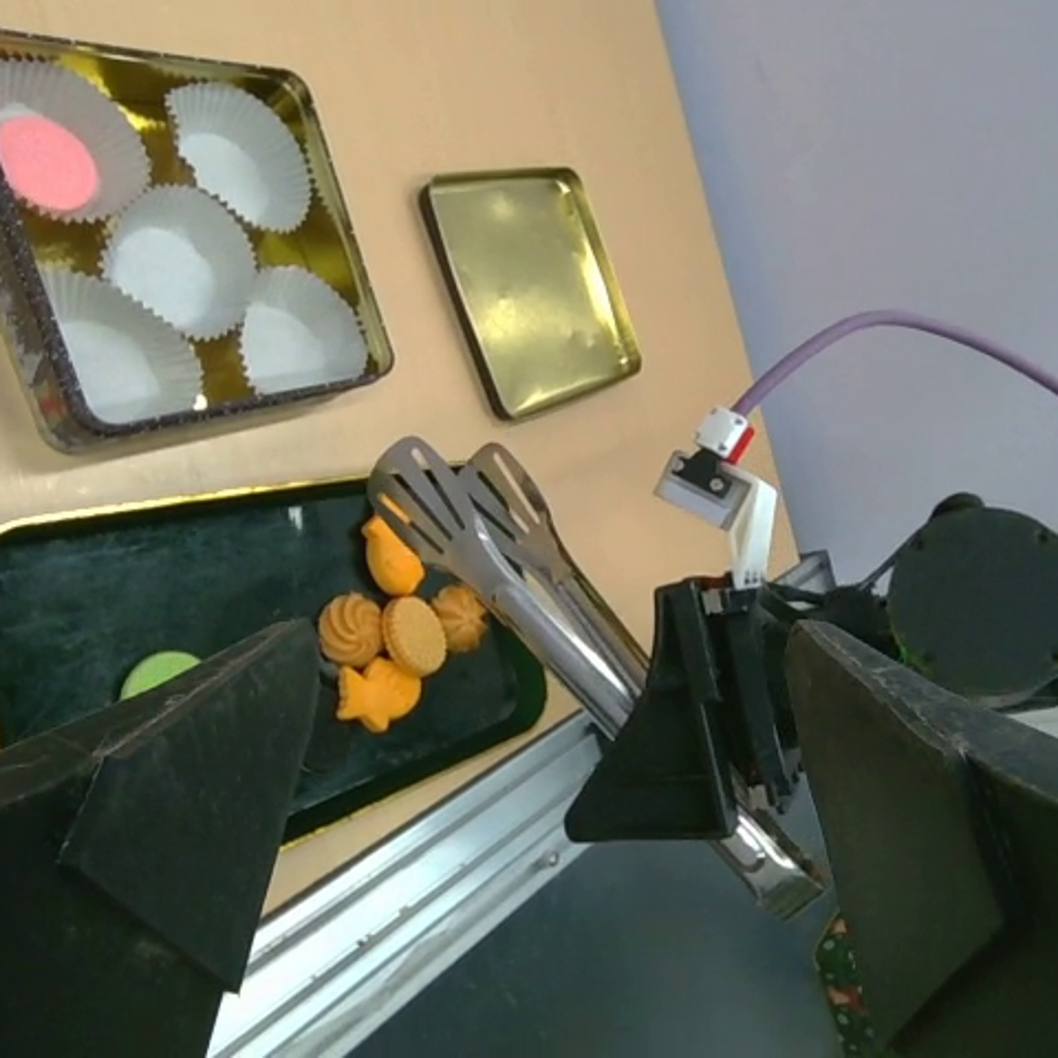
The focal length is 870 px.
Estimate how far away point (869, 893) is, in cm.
10.8
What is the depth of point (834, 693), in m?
0.123
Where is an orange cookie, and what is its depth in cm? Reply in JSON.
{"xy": [415, 640], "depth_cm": 50.1}
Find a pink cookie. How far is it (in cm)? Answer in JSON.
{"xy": [47, 164], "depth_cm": 38.7}
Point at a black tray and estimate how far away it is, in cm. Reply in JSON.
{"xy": [67, 596], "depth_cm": 38.8}
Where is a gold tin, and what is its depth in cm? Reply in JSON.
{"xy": [523, 258], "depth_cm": 64.8}
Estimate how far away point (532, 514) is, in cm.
40.9
